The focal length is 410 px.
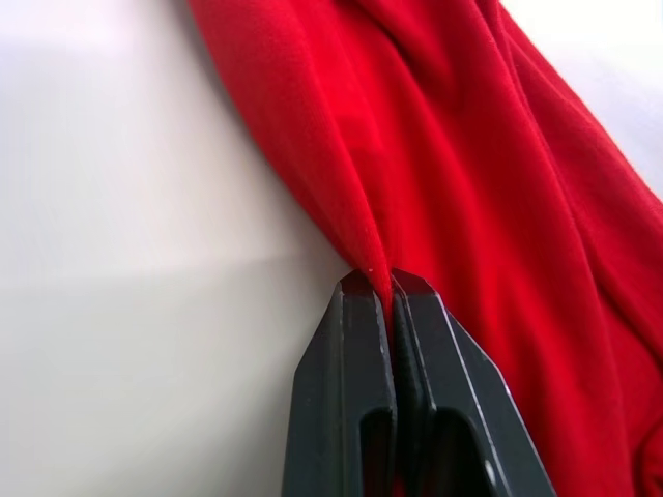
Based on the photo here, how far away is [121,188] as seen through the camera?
0.098m

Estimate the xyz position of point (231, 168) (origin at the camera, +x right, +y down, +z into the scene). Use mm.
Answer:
(-27, -21, 109)

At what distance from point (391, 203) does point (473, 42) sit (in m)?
0.069

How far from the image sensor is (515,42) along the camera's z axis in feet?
0.465

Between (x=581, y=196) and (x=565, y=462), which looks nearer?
(x=565, y=462)

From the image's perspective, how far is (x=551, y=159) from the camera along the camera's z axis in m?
0.131

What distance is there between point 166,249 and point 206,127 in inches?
1.49

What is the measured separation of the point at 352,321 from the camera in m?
0.068

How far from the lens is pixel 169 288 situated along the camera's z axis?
9.1 cm

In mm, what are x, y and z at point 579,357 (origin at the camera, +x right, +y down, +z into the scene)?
(57, 26, 94)

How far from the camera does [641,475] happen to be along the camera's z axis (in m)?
0.086

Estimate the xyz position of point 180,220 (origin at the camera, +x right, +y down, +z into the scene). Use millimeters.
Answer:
(-37, -7, 98)

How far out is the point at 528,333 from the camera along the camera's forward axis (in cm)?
9.4

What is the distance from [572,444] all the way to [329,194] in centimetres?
7.0

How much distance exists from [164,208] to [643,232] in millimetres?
136

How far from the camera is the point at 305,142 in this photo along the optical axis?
9.0 cm

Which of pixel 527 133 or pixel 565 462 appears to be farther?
pixel 527 133

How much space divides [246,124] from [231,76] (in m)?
0.015

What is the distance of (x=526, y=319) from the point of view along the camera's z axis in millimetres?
97

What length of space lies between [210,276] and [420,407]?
0.056 m

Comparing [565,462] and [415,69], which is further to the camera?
[415,69]
